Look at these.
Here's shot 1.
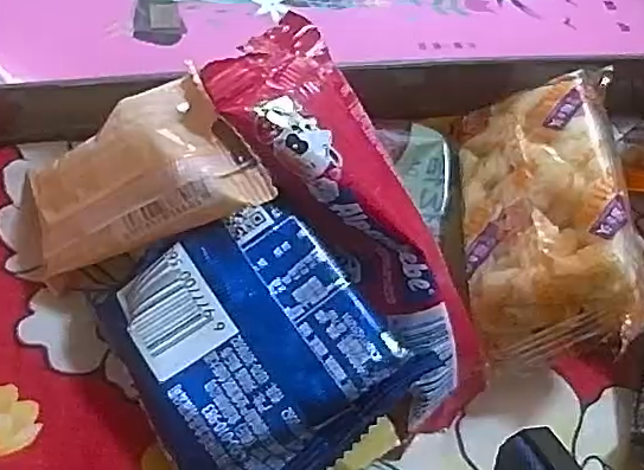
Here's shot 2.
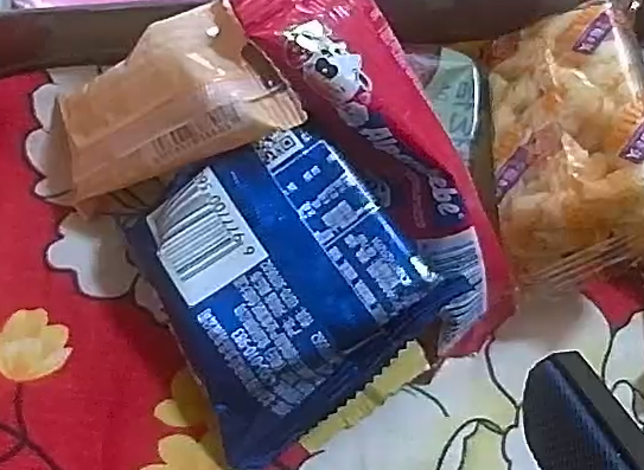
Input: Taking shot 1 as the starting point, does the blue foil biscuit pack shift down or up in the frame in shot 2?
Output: up
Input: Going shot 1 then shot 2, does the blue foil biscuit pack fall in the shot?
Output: no
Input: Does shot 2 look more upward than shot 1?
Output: no
